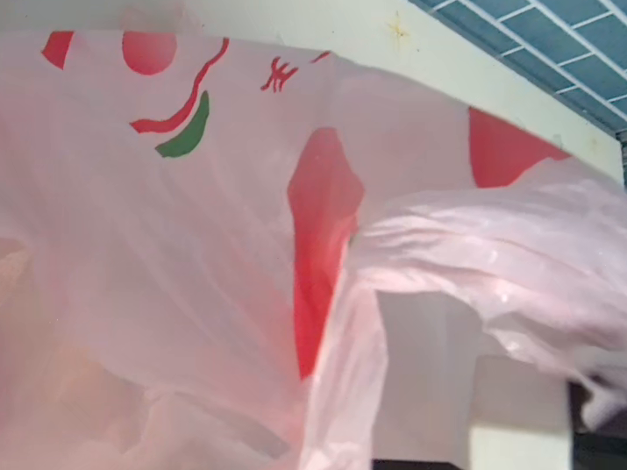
Pixel 511,73 appears at a camera distance of 69 cm.
The estimated depth of pixel 545,455 from the camera is 12 cm.
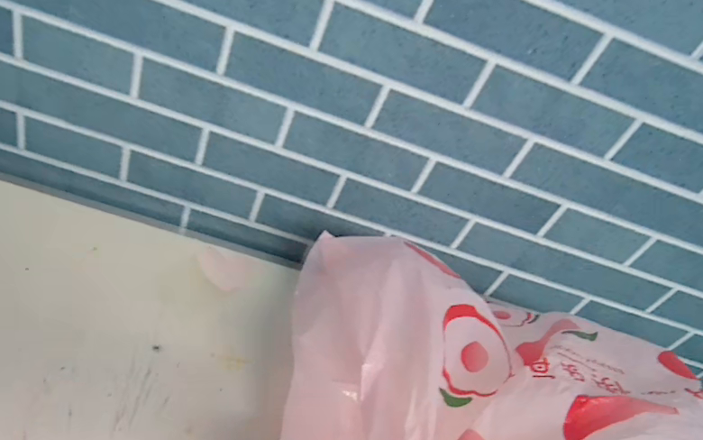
Pixel 27,287 appears at a camera distance of 45 cm.
The estimated depth of pixel 125,353 from the camera is 45 cm.
